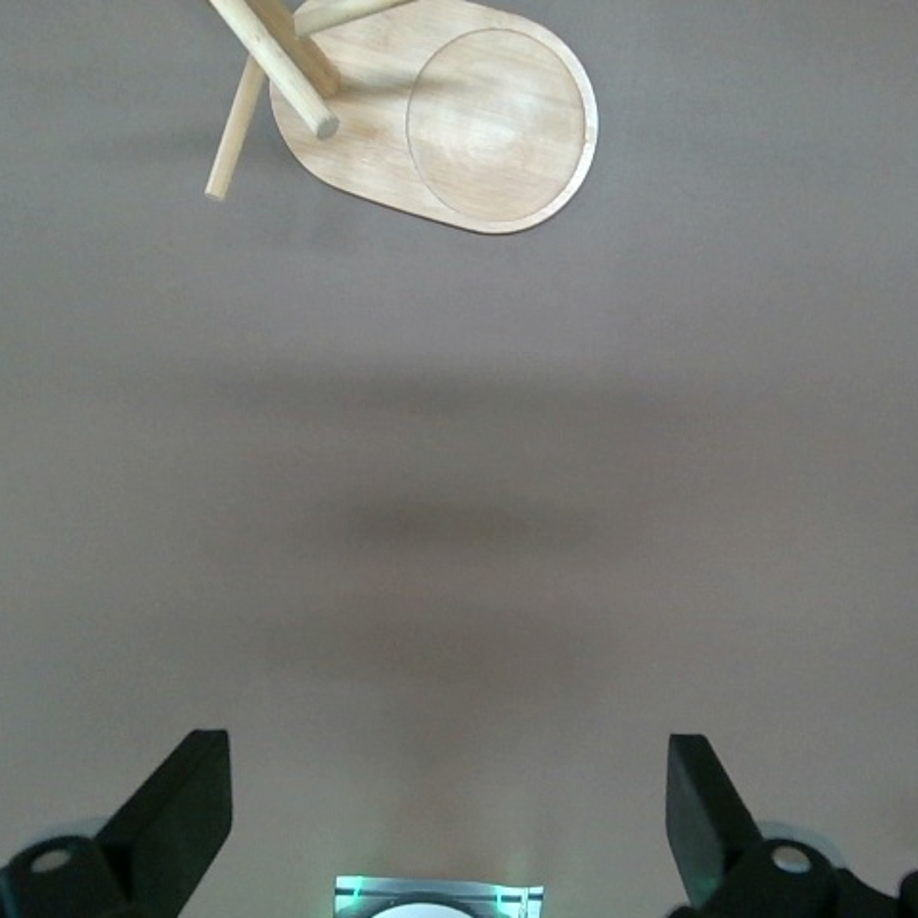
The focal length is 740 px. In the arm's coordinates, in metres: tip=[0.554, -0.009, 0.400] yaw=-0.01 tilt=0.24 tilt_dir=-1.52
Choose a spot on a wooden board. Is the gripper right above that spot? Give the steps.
Wooden board: pixel (465, 104)
Where the gripper would land: (475, 373)
Gap right in the image ≈ -0.001 m
Gap up in the image ≈ 0.181 m
Image right, in the arm's axes = (cos(yaw), sin(yaw)) = (cos(-0.01), sin(-0.01)) = (1.000, -0.010)
Image up, in the arm's axes = (-sin(yaw), cos(yaw)) = (0.010, 1.000)
Move = gap right · image right + gap up · image up = -0.001 · (1.000, -0.010) + 0.181 · (0.010, 1.000) = (0.001, 0.181) m
New position = tip + move = (0.554, -0.009) + (0.001, 0.181) = (0.555, 0.172) m
Length of the move = √(0.001² + 0.181²) = 0.181 m
Lined up (within 0.02 m)? 0.181 ≥ 0.02, so no
